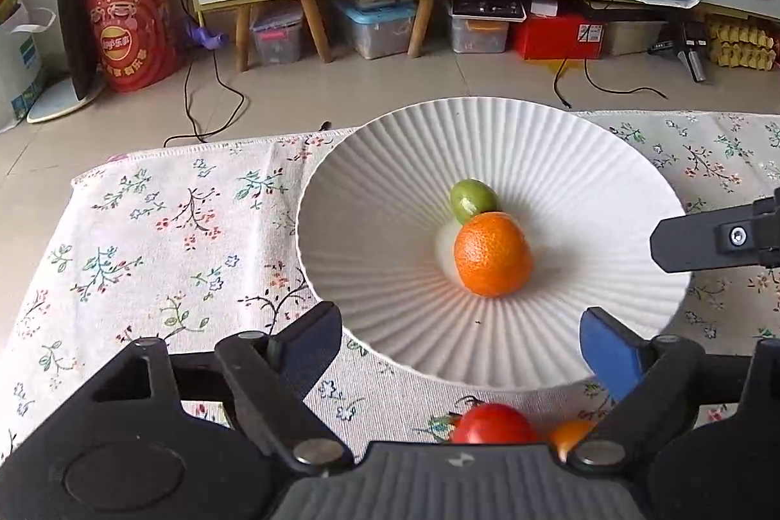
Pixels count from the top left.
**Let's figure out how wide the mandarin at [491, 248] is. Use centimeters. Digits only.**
3.5

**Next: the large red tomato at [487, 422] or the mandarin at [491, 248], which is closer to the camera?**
large red tomato

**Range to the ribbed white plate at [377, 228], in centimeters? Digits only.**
25.4

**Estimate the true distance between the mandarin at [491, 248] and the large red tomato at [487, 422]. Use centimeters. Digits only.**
8.2

